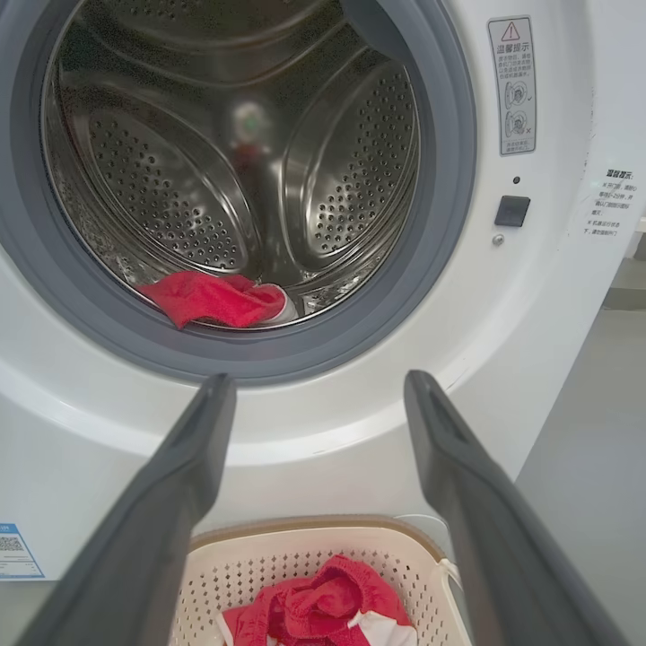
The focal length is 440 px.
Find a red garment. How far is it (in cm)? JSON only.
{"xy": [193, 294], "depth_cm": 41.2}
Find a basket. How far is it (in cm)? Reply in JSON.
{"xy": [268, 553], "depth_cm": 46.4}
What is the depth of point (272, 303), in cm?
44.4
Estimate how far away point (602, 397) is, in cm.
93.2
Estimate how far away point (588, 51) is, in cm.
25.2
